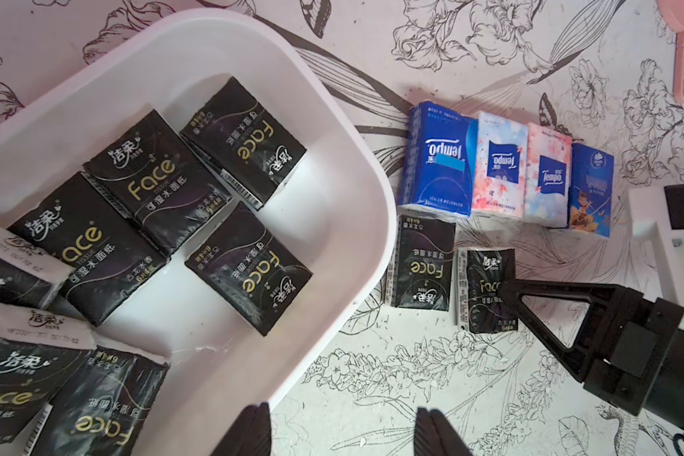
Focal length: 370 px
<question>From the jaws, how far left or right is the storage box located at (337, 205) in m? Positive means right.</question>
<answer>-0.005</answer>
